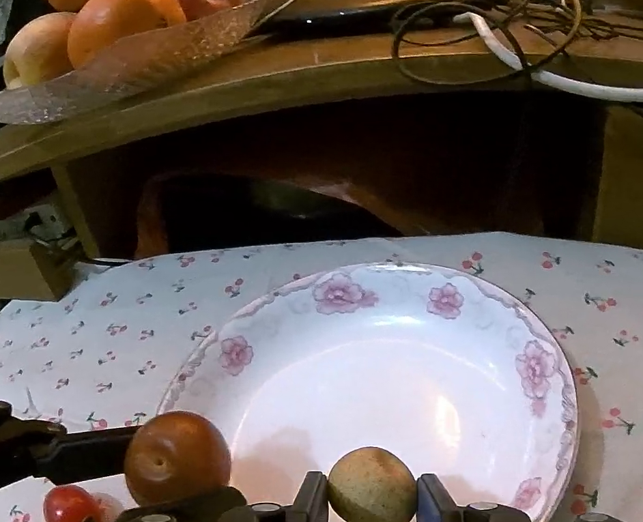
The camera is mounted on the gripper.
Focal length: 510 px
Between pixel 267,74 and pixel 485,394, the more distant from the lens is pixel 267,74.
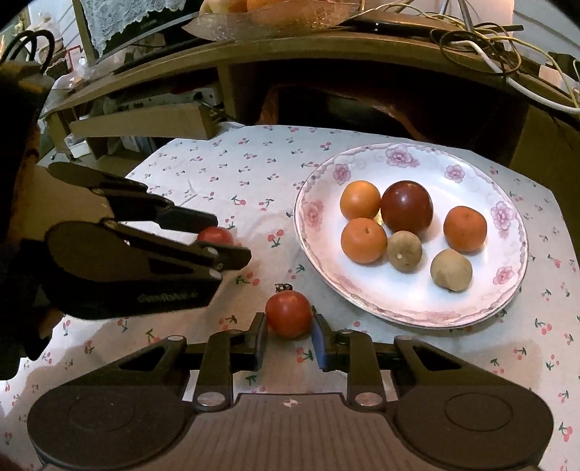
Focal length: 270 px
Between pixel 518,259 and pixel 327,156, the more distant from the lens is pixel 327,156.
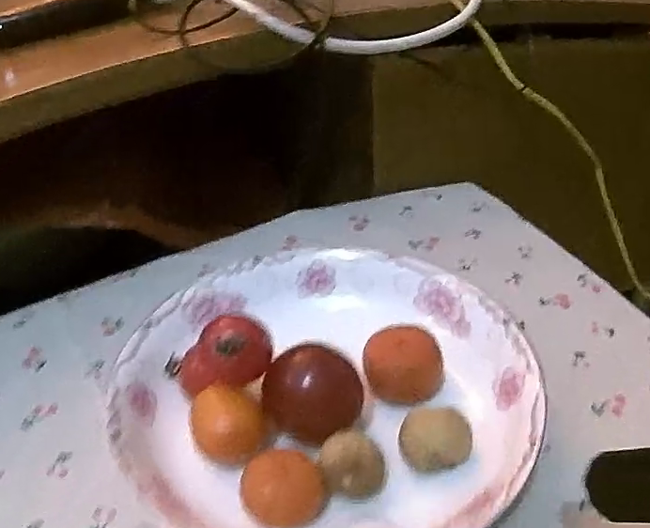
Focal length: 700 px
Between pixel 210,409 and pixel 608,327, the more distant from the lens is pixel 608,327.
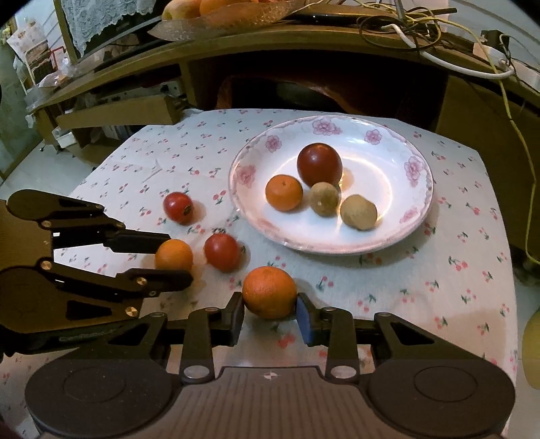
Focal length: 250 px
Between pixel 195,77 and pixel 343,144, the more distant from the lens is pixel 195,77.
